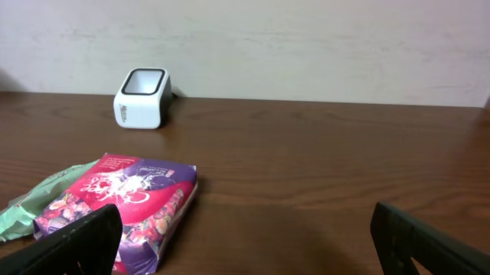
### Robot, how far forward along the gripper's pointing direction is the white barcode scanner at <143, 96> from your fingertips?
It's 369 mm.

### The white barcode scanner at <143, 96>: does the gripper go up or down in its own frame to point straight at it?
It's down in the gripper's frame.

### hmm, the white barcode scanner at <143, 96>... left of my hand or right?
Left, as far as I can tell.

